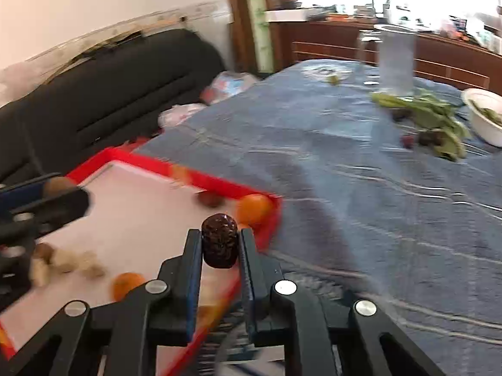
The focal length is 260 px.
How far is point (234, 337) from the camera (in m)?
0.165
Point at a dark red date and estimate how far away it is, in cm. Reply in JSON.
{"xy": [219, 240], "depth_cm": 11.6}
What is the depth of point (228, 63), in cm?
169.7
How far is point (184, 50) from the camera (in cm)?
117.7
